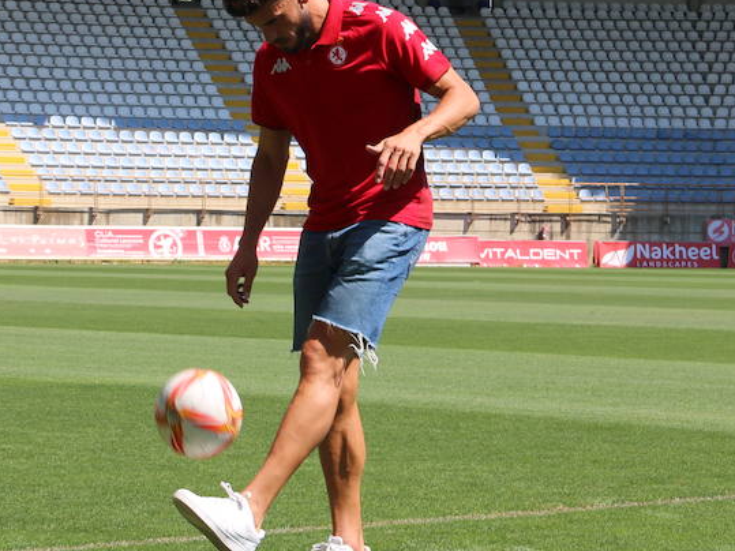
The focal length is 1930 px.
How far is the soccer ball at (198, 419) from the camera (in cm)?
632.8
